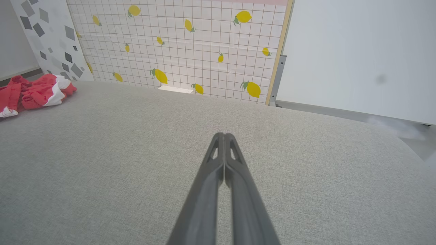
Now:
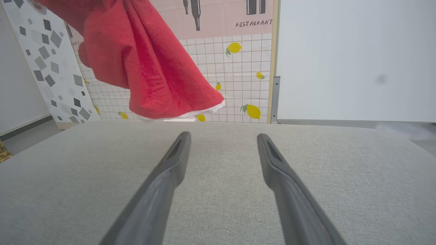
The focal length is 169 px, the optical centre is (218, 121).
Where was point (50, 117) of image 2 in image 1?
[39, 70]
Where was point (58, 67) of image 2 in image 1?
[48, 15]
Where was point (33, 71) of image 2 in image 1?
[20, 17]
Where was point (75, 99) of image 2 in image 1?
[66, 53]
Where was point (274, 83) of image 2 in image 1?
[279, 62]
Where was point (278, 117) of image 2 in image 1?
[277, 98]
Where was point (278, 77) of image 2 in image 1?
[284, 56]
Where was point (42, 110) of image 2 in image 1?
[30, 62]
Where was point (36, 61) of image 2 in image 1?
[23, 5]
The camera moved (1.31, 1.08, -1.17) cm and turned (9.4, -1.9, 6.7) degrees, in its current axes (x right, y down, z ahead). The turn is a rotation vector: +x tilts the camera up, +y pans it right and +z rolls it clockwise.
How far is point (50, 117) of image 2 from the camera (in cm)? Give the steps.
In image 1: (39, 70)
Lens distortion: too large to triangulate
Estimated depth ≈ 166.4 cm
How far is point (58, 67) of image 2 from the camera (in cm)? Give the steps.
In image 1: (48, 15)
Lens distortion: too large to triangulate
Estimated depth ≈ 113.0 cm
